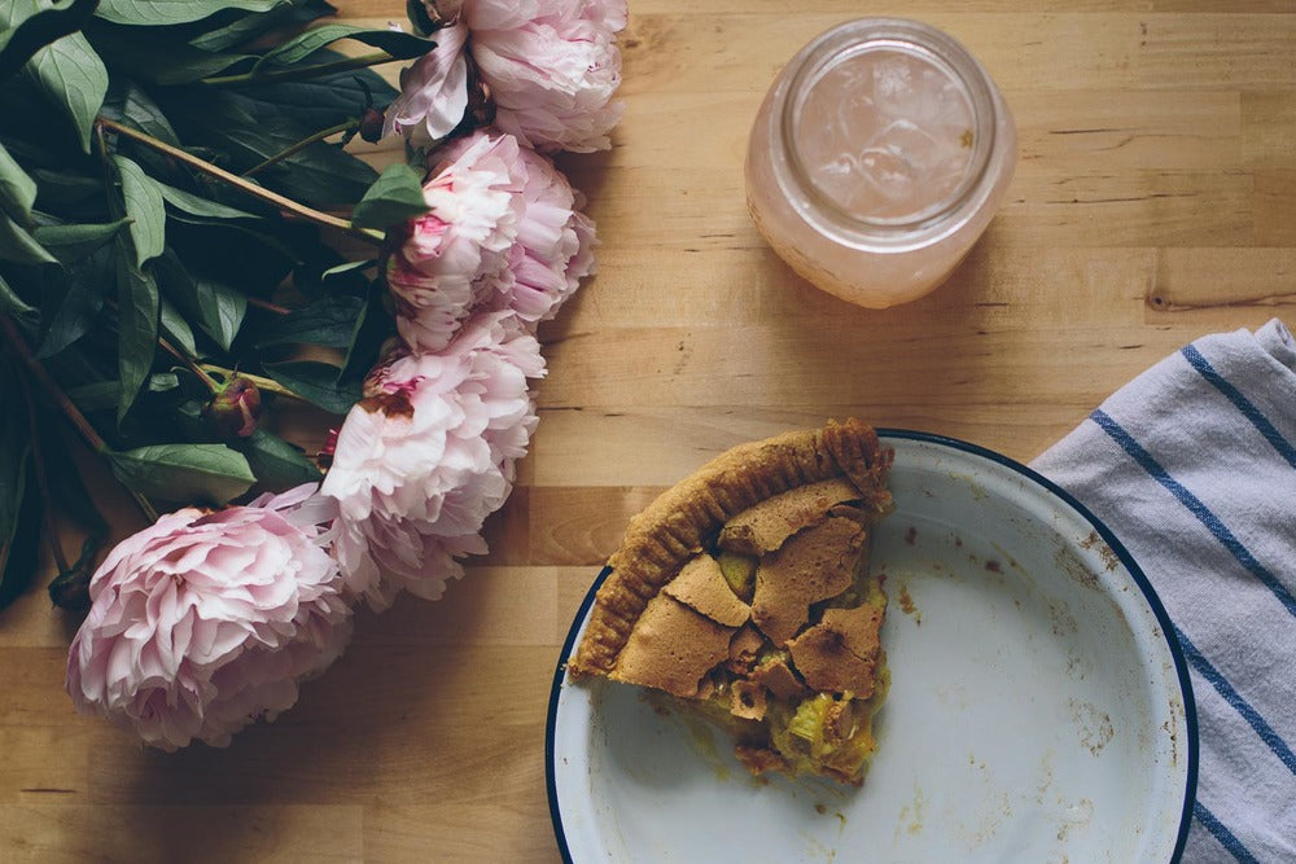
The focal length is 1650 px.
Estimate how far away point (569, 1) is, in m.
0.564
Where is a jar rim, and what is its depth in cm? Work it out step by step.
Location: (909, 44)
Endpoints: (878, 18), (898, 241)
Span in pixels = sqrt((898 - 878)^2 + (241 - 18)^2) = 224 px
Actual span: about 7.6 cm
Distance = focal length * actual span / span in pixels = 1650 * 7.6 / 224 = 56.0 cm
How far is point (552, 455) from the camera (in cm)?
62.2
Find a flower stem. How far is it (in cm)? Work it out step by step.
Location: (240, 181)
Endpoints: (97, 119), (380, 244)
Span in pixels = sqrt((380 - 97)^2 + (244 - 119)^2) = 309 px
Actual span: about 10.2 cm
Distance = focal length * actual span / span in pixels = 1650 * 10.2 / 309 = 54.5 cm
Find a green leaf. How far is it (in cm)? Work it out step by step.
Location: (268, 141)
Endpoints: (167, 100), (367, 188)
Span in pixels = sqrt((367 - 167)^2 + (188 - 100)^2) = 219 px
Actual span: about 7.7 cm
Distance = focal length * actual span / span in pixels = 1650 * 7.7 / 219 = 58.0 cm
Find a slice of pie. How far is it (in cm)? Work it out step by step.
Location: (760, 599)
Endpoints: (739, 757), (780, 435)
Span in pixels = sqrt((780 - 739)^2 + (757 - 435)^2) = 325 px
Actual span: about 11.5 cm
Distance = focal length * actual span / span in pixels = 1650 * 11.5 / 325 = 58.4 cm
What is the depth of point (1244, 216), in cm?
62.0
